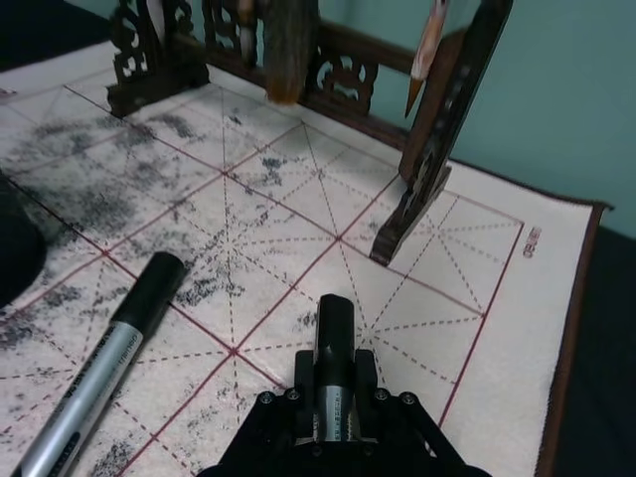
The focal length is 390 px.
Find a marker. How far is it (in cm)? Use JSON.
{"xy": [100, 368], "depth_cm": 16.7}
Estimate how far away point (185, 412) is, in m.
0.172
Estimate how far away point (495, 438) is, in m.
0.173
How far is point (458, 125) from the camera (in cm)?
21.0
